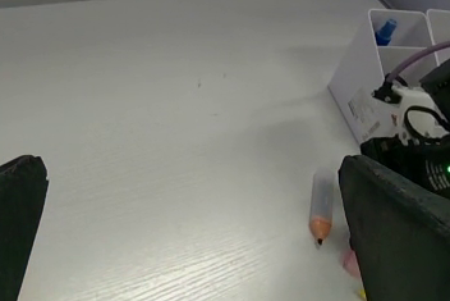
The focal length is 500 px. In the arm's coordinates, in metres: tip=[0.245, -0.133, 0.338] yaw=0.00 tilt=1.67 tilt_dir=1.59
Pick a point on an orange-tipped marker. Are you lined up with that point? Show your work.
Orange-tipped marker: at (320, 211)
Spot straight below the gripper: below the picture
Offset right in the picture ≈ 0.216 m
Offset up in the picture ≈ 0.221 m
Picture right, in the arm's axes = (cos(yaw), sin(yaw)) = (cos(0.00), sin(0.00)) = (1.000, 0.000)
Picture up, in the arm's axes = (-sin(yaw), cos(yaw)) = (0.000, 1.000)
Move = offset right × picture right + offset up × picture up = 0.216 × (1.000, 0.000) + 0.221 × (0.000, 1.000) = (0.216, 0.221) m
New position = tip + move = (0.245, -0.133) + (0.216, 0.221) = (0.461, 0.088) m
Distance to move = √(0.216² + 0.221²) = 0.309 m
Lined up (within 0.02 m)? 0.309 ≥ 0.02, so no
